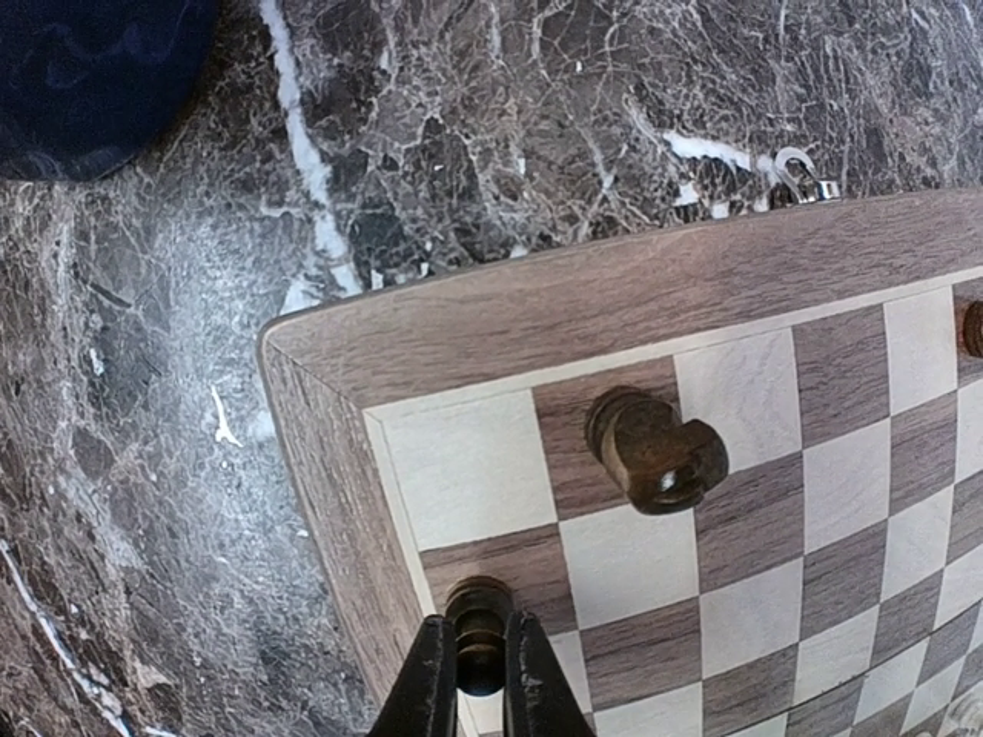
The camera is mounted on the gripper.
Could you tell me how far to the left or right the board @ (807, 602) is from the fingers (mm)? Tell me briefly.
For the board @ (807, 602): 89 mm right.
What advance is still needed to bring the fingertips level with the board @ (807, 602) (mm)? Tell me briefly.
Something like 14 mm.
